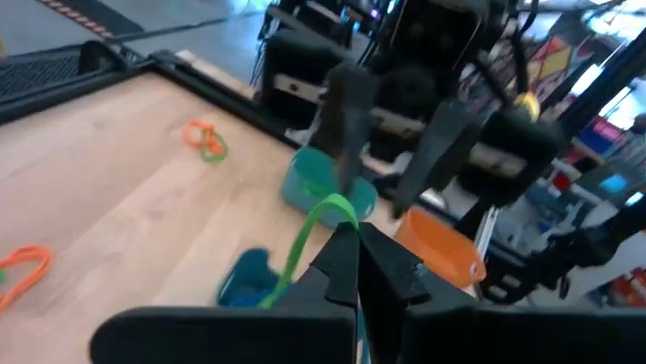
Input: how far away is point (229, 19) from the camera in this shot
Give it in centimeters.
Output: 430.0
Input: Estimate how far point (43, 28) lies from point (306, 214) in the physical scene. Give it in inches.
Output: 102.9
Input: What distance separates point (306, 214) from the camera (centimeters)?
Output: 53.9
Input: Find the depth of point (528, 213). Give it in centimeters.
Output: 336.6
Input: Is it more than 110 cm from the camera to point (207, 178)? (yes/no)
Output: No
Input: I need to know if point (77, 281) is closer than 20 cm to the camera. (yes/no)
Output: No
